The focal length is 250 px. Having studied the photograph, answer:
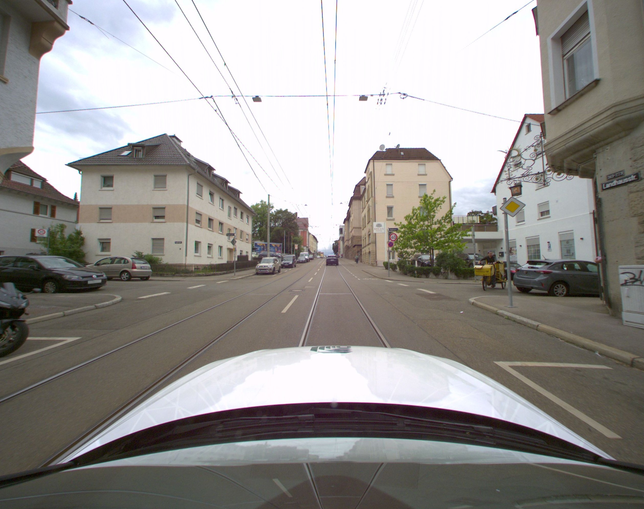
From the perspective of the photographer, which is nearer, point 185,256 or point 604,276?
point 604,276

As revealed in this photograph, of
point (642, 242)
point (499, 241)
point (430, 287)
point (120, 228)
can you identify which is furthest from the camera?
point (499, 241)

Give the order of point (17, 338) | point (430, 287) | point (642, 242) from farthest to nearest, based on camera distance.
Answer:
point (430, 287) → point (642, 242) → point (17, 338)

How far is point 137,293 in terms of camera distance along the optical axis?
32.6ft

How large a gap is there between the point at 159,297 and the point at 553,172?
44.9 feet

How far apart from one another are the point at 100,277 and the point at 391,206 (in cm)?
3192

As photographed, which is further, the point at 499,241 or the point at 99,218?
the point at 499,241

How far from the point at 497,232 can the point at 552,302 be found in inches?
913

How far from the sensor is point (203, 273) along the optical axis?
64.3ft

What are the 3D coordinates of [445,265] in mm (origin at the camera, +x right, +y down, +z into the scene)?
(8849, 735, 17468)

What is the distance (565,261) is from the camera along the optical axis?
901 centimetres

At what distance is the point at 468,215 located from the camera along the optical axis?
34193mm

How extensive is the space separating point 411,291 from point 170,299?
9.18m

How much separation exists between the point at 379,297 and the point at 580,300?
606 centimetres

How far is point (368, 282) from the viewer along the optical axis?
1493 cm

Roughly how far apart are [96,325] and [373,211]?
3261cm

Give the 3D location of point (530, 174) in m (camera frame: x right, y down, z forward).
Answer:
(6.08, -2.29, 7.03)

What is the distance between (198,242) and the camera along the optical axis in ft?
81.9

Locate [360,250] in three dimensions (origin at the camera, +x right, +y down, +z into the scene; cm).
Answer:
(757, -73, 4784)

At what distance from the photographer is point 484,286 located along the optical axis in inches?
418

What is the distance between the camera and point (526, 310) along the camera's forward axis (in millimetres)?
6047

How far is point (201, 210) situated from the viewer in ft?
82.7
